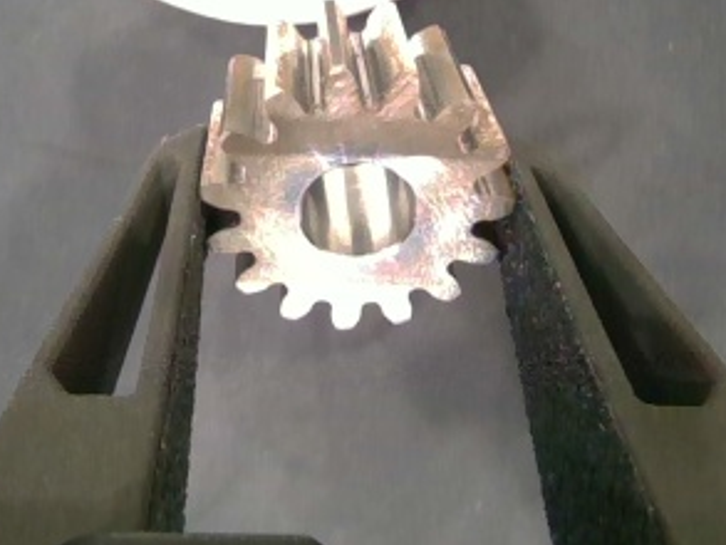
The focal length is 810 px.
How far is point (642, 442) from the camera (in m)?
0.073
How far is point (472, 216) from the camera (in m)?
0.109
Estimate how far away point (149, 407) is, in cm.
7.5
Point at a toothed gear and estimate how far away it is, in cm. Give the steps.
Location: (355, 157)
Edges: (204, 165), (504, 165)
Size in pixels = 504 − 204 = 300 px
Real size ≈ 3.9 cm
Depth = focal length × real size ÷ size in pixels = 810 × 3.9 ÷ 300 = 10.5 cm
